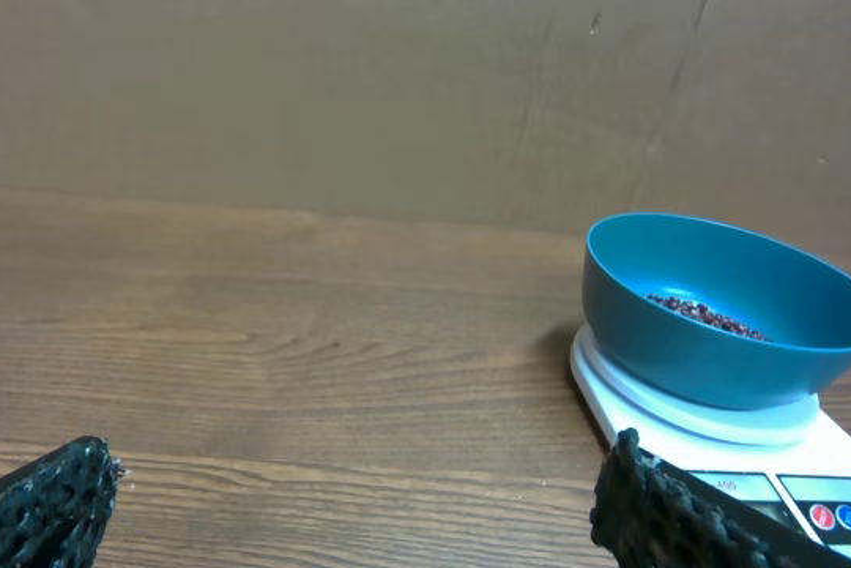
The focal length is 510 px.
Are the gripper fingertips closer than 70 cm to the scale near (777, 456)? Yes or no?
Answer:
Yes
Which way is the blue bowl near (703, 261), left or right of the gripper jaws? Reply in plain English.
Answer:
It's right for the blue bowl.
Ignoring left-right and up-down, how far ahead of the fingers along the approach axis is the blue bowl? Reply in plain English.
Answer:
That'd be 29.0 cm.
